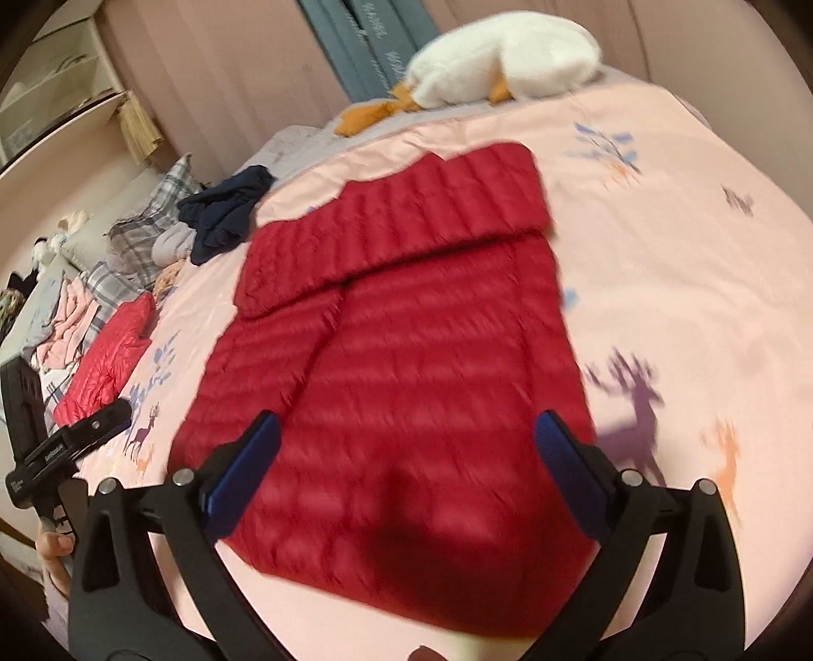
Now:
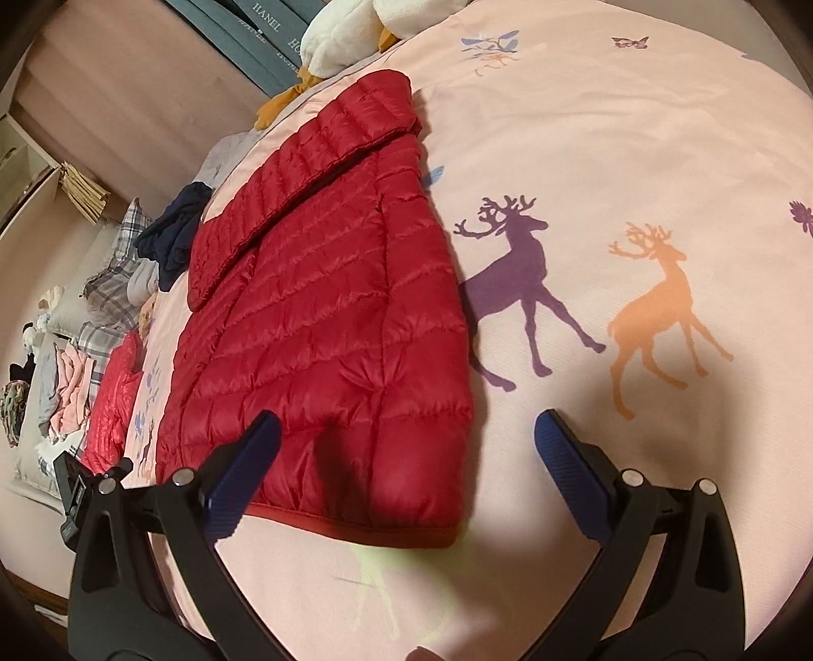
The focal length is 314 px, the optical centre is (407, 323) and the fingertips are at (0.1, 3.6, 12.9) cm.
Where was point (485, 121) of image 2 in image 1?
[617, 256]
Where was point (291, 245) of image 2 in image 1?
[405, 315]
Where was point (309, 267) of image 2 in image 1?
[434, 357]
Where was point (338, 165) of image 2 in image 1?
[467, 243]
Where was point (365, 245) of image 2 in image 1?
[506, 364]
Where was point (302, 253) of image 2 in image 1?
[423, 334]
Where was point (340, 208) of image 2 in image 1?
[472, 300]
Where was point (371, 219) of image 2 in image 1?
[512, 333]
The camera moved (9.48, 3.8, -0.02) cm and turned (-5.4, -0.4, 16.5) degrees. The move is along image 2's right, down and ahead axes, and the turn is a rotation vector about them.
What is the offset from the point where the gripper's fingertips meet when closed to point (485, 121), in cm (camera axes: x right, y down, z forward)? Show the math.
Match in image 1: (617, 256)
Lens distortion: too large to triangulate
Depth ≈ 21.7 cm
Right of the camera ≈ 6.5 cm
Down from the camera ≈ -16.8 cm
Offset = (right, down, depth) − fingertips = (6.5, -16.8, 21.7) − (0.1, 3.6, 12.9) = (6.4, -20.4, 8.8) cm
Between the fingers? no
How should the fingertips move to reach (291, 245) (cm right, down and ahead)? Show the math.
Match in image 1: (405, 315)
Lens distortion: too large to triangulate
Depth ≈ 25.0 cm
Right of the camera ≈ -9.9 cm
Down from the camera ≈ -6.7 cm
Offset = (right, down, depth) − fingertips = (-9.9, -6.7, 25.0) − (0.1, 3.6, 12.9) = (-10.0, -10.3, 12.1) cm
Between the fingers? no
